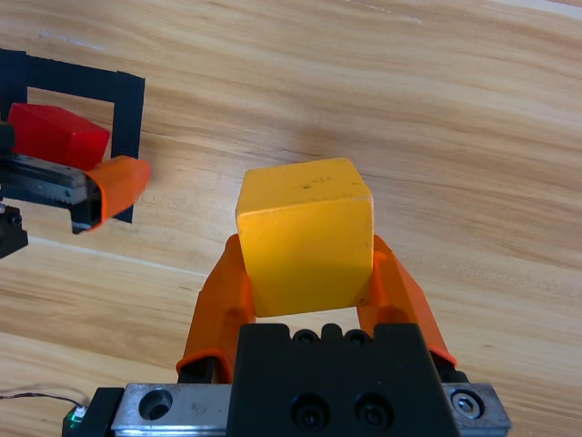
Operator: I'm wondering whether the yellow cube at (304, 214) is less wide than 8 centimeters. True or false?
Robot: true
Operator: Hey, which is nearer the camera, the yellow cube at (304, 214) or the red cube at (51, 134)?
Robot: the yellow cube
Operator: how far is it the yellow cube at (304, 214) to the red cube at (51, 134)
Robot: 18.2 centimeters
